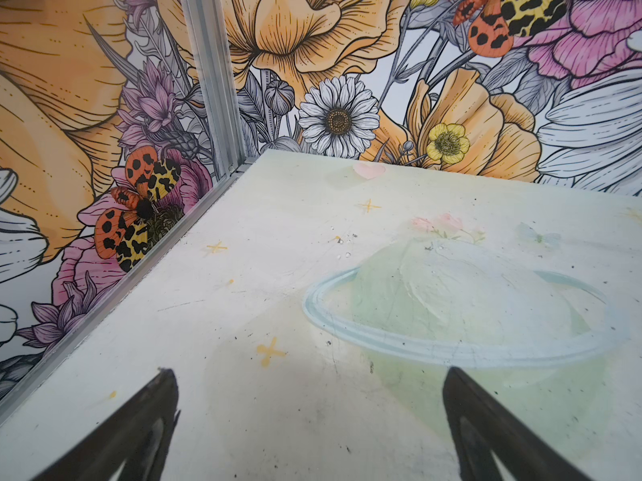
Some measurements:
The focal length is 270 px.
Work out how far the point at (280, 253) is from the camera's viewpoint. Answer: About 29.3 centimeters
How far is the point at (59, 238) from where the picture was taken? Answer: About 24.8 centimeters
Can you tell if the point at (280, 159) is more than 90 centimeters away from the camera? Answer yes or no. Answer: No
